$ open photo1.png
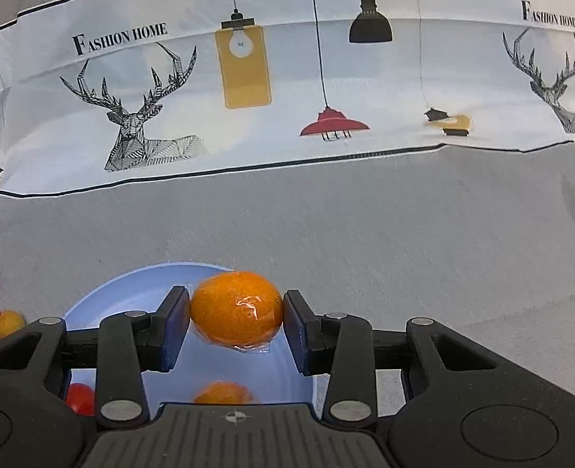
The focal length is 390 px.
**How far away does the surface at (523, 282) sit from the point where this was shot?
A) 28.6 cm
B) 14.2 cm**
A

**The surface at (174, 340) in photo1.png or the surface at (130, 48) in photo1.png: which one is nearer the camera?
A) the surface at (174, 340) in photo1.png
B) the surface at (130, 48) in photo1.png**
A

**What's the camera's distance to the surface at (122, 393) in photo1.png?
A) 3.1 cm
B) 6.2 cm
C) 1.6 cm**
B

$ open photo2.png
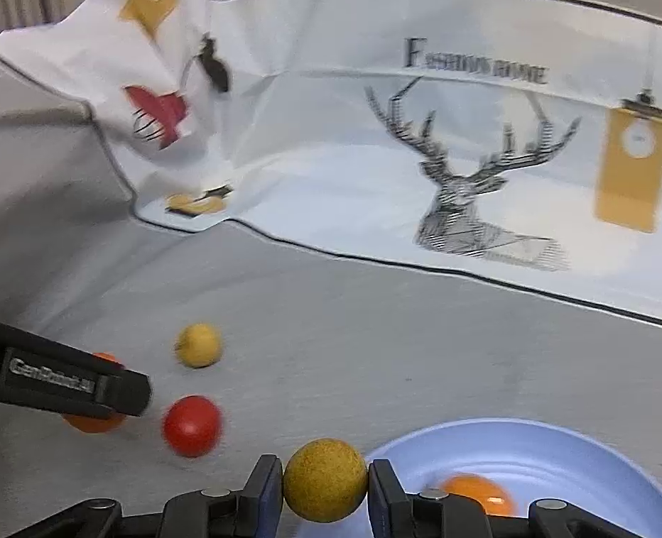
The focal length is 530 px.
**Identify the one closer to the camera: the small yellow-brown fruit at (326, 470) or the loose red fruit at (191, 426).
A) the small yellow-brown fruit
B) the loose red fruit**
A

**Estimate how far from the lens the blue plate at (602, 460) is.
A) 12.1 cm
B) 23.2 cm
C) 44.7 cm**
B

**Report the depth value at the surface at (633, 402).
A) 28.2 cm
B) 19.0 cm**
A

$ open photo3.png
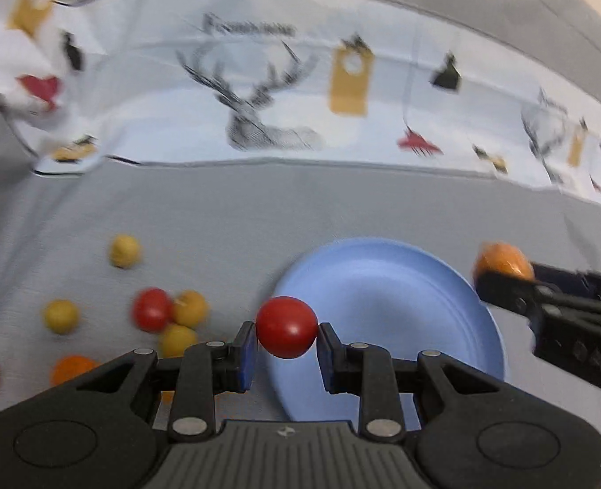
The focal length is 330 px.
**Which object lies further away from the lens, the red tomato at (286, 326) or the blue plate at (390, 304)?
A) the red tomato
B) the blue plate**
B

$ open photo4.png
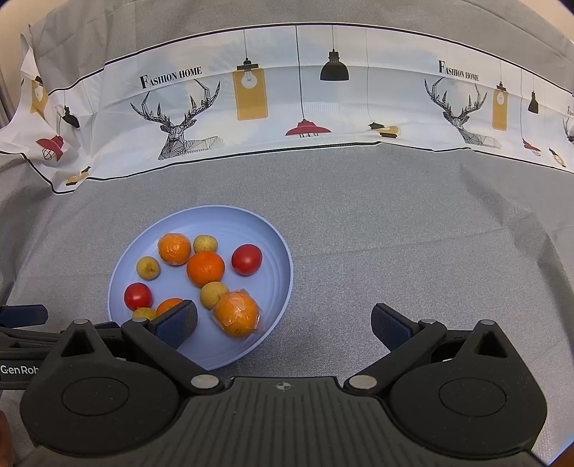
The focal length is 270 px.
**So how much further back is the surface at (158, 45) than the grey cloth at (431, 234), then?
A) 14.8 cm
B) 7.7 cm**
B

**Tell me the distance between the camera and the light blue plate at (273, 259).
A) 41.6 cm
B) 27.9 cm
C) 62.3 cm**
B

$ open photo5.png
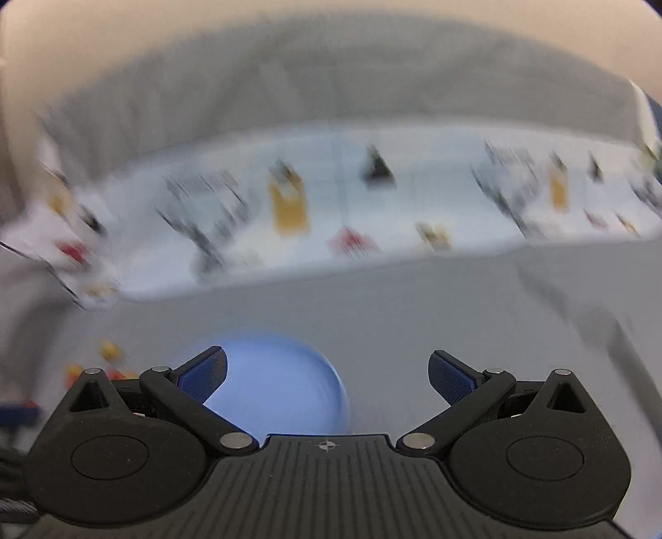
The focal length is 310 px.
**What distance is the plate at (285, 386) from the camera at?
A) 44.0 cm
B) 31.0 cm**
B

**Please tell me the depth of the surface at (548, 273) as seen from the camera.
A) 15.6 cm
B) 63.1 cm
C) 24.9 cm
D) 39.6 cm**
D

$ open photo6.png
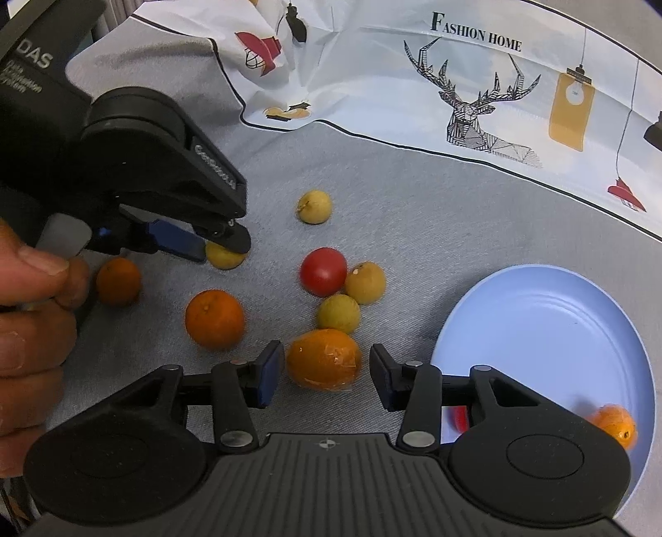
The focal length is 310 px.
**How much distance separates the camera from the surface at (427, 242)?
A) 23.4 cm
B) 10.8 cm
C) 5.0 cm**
A

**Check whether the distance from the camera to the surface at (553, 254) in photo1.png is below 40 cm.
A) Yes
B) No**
A

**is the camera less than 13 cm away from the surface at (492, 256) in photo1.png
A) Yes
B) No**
B

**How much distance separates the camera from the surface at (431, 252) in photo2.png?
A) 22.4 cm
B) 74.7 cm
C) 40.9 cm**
C

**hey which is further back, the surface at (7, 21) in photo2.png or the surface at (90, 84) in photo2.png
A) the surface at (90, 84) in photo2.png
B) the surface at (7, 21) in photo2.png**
B

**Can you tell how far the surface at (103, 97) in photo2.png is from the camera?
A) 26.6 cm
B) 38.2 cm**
B

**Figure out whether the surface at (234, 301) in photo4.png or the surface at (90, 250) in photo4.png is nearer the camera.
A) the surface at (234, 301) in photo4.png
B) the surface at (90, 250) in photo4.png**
A

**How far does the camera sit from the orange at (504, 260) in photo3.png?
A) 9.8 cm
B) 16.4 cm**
B

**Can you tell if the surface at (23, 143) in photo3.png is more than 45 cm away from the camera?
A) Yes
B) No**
B

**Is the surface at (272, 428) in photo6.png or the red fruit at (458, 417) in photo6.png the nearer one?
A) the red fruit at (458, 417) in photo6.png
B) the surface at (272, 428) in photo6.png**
A

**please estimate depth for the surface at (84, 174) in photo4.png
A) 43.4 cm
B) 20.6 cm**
A

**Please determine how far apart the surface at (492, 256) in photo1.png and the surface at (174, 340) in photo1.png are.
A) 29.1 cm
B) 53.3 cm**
A

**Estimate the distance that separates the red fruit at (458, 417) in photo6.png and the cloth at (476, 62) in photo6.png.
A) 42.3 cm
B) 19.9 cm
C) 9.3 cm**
A

